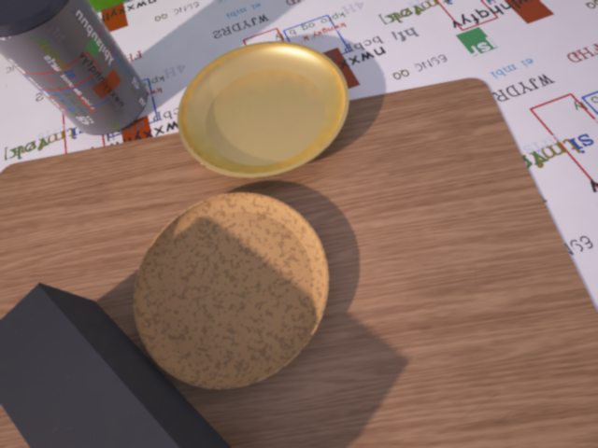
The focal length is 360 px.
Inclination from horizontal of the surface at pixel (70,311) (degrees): 89
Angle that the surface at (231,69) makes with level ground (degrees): 32
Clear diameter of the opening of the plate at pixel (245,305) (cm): 13
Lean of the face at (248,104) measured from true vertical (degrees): 90
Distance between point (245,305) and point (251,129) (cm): 15
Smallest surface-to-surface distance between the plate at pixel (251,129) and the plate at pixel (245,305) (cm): 1
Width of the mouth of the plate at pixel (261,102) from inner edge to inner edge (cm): 14
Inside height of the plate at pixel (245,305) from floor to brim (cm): 1
